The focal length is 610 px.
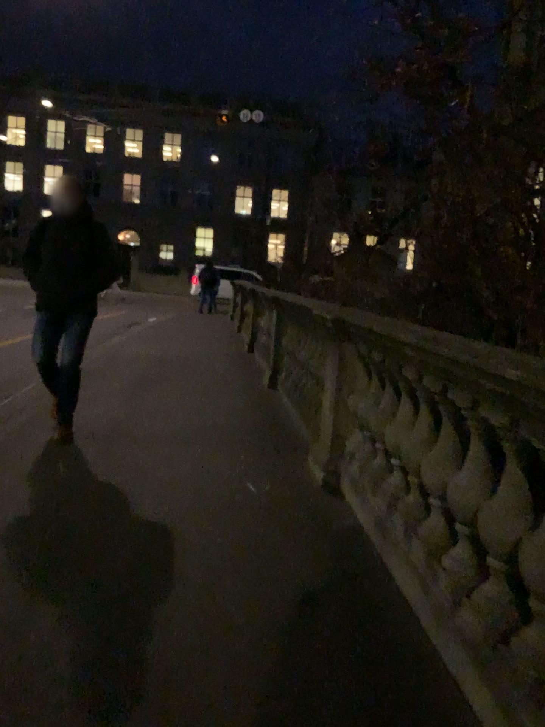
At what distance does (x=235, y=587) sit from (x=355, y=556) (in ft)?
2.07

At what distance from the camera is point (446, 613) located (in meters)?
2.14

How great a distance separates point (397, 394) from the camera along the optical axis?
3.17 m

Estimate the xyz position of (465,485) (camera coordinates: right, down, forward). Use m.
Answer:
(0.69, 0.46, 2.17)

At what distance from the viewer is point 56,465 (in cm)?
380

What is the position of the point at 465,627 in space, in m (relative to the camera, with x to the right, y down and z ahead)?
(0.63, 0.88, 1.96)

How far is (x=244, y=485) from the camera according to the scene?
3652 mm

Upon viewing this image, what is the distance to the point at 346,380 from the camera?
3.87 m

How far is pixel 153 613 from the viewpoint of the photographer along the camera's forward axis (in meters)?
2.26

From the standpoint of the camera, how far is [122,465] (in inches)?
153

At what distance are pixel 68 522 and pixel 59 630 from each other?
0.92 meters

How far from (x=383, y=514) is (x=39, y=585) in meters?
1.57

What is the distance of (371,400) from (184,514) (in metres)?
1.20

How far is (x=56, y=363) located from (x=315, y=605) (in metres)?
2.78

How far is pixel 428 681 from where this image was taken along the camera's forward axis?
1.96 metres

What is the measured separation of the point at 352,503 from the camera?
3262 mm

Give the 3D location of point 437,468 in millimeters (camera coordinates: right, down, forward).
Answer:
(674, 460, 2479)

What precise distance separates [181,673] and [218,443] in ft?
8.58
